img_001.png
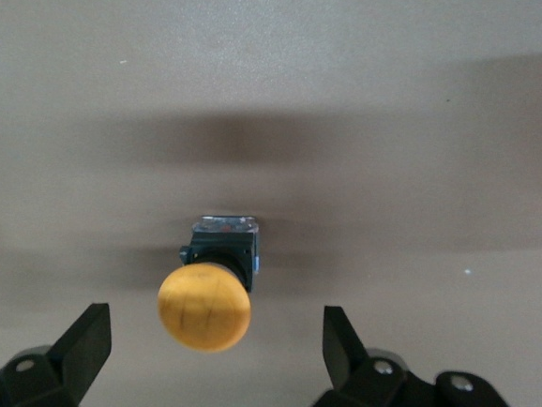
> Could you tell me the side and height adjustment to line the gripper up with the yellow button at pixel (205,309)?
0.5 cm left, 1.2 cm up
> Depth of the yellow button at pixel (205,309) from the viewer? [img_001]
14.3 cm
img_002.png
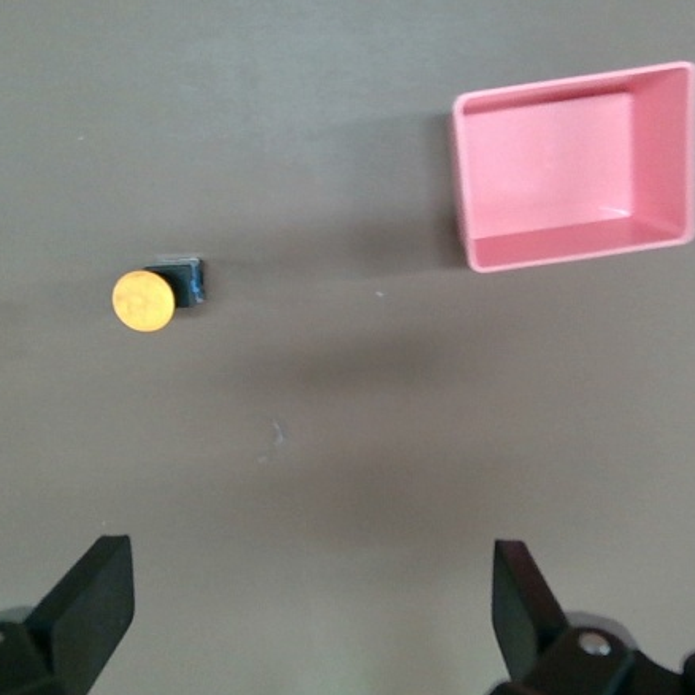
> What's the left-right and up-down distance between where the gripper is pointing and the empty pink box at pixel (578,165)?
17.1 cm right, 14.7 cm up
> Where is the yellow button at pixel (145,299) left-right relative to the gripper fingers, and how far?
12.0 cm left
